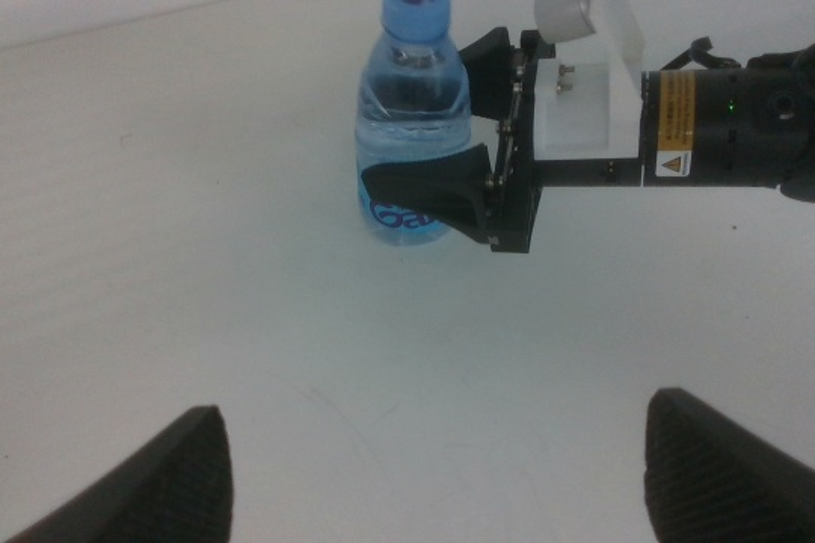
Q: To center the bottle on the gripper's axis, what sideways and vertical motion is required? (Unit: metres)
A: 0.008 left / 0.036 up
Q: Distance of the bottle from the lens? (Unit: metres) Digits only.
A: 0.333
